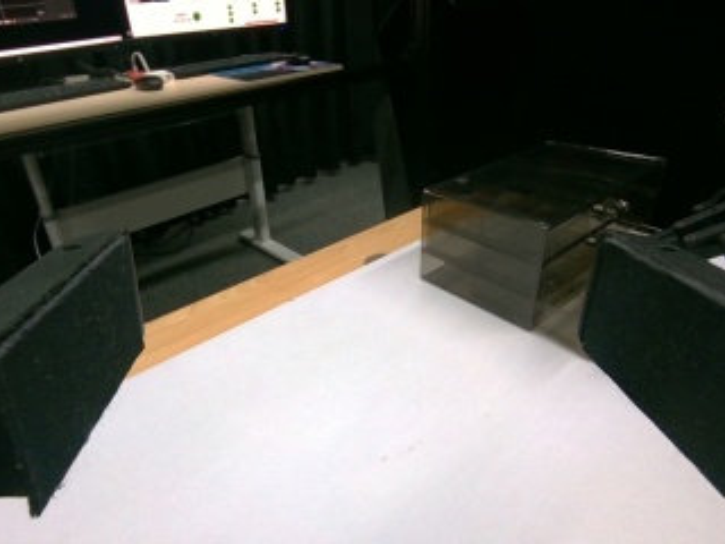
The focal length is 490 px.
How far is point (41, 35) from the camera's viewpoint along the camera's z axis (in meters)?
1.293

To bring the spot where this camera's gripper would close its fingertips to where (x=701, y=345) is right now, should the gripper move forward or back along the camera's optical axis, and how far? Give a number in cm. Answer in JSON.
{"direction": "back", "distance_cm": 3.8}

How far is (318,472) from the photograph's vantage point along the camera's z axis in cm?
33.3

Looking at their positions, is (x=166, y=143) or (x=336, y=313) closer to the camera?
(x=336, y=313)

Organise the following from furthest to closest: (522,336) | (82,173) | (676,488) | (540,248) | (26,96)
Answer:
(82,173)
(26,96)
(522,336)
(540,248)
(676,488)

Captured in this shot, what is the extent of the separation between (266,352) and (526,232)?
251mm

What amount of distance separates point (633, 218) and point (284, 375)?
1.281 feet

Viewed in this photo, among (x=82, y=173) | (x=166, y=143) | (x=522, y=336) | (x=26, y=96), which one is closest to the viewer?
(x=522, y=336)

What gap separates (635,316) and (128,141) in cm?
222.5

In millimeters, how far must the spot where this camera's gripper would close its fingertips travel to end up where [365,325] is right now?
369

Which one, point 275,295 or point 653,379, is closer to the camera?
point 653,379

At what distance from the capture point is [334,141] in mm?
2954

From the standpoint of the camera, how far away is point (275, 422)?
372 millimetres

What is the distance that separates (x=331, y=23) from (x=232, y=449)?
259.0 centimetres

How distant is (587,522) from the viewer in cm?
30.1

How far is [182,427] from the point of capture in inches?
14.50

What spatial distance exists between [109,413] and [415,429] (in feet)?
0.796

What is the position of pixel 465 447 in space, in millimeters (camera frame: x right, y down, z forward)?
(72, 123, 351)

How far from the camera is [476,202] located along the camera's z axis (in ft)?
1.516

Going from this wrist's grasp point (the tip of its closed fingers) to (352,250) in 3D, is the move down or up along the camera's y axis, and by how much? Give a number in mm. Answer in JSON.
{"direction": "up", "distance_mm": 31}

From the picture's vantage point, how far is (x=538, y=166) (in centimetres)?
54.1

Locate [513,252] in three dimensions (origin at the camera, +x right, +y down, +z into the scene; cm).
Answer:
(13.1, -1.7, 44.3)

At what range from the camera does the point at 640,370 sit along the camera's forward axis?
8.7 centimetres

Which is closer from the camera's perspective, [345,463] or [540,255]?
[345,463]

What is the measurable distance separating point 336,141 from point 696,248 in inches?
107.73

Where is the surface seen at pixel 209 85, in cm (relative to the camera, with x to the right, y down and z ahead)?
(-41.5, -50.8, 130.4)

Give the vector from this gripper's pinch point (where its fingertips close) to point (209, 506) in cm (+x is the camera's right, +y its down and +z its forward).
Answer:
(-10.1, 15.0, 19.9)
